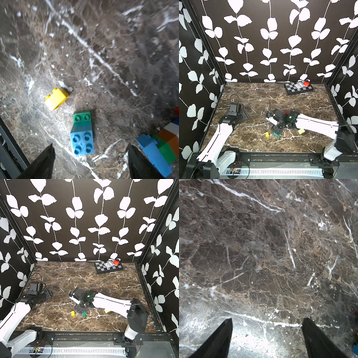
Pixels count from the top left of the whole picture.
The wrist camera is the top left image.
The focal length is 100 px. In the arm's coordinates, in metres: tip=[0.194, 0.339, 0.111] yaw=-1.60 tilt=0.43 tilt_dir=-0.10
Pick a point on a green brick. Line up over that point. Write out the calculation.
Green brick: at (82, 118)
Where the gripper would land: (89, 127)
Gap right in the image ≈ -0.011 m
Gap up in the image ≈ 0.004 m
Image right, in the arm's axes = (cos(yaw), sin(yaw)) = (cos(-1.60), sin(-1.60)) = (-0.029, -1.000)
Image up, in the arm's axes = (-sin(yaw), cos(yaw)) = (1.000, -0.029)
Move = gap right × image right + gap up × image up = -0.011 × (-0.029, -1.000) + 0.004 × (1.000, -0.029) = (0.004, 0.011) m
New position = tip + move = (0.194, 0.339) + (0.004, 0.011) = (0.198, 0.350) m
Distance to move = √(0.004² + 0.011²) = 0.012 m
Lined up before moving (within 0.02 m)? 0.012 < 0.02, so yes
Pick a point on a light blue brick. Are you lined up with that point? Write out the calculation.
Light blue brick: at (82, 143)
Where the gripper would land: (89, 127)
Gap right in the image ≈ -0.009 m
Gap up in the image ≈ -0.019 m
Image right, in the arm's axes = (cos(yaw), sin(yaw)) = (cos(-1.60), sin(-1.60)) = (-0.029, -1.000)
Image up, in the arm's axes = (-sin(yaw), cos(yaw)) = (1.000, -0.029)
Move = gap right × image right + gap up × image up = -0.009 × (-0.029, -1.000) + (-0.019) × (1.000, -0.029) = (-0.019, 0.010) m
New position = tip + move = (0.194, 0.339) + (-0.019, 0.010) = (0.175, 0.349) m
Distance to move = √((-0.019)² + 0.010²) = 0.021 m
Lined up (within 0.02 m)? 0.021 ≥ 0.02, so no
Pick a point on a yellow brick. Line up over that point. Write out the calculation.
Yellow brick: at (56, 98)
Where the gripper would land: (89, 127)
Gap right in the image ≈ -0.053 m
Gap up in the image ≈ 0.037 m
Image right, in the arm's axes = (cos(yaw), sin(yaw)) = (cos(-1.60), sin(-1.60)) = (-0.029, -1.000)
Image up, in the arm's axes = (-sin(yaw), cos(yaw)) = (1.000, -0.029)
Move = gap right × image right + gap up × image up = -0.053 × (-0.029, -1.000) + 0.037 × (1.000, -0.029) = (0.039, 0.052) m
New position = tip + move = (0.194, 0.339) + (0.039, 0.052) = (0.233, 0.391) m
Distance to move = √(0.039² + 0.052²) = 0.065 m
Lined up before moving (within 0.02 m)? 0.065 ≥ 0.02, so no
